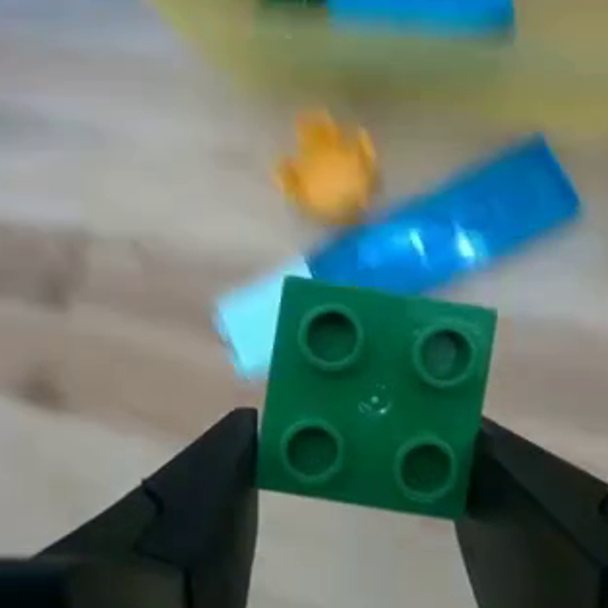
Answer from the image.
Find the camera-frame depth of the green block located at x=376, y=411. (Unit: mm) Somewhere near 87 millimetres.
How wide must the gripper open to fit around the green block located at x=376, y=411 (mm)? I'd put it at 30 millimetres.
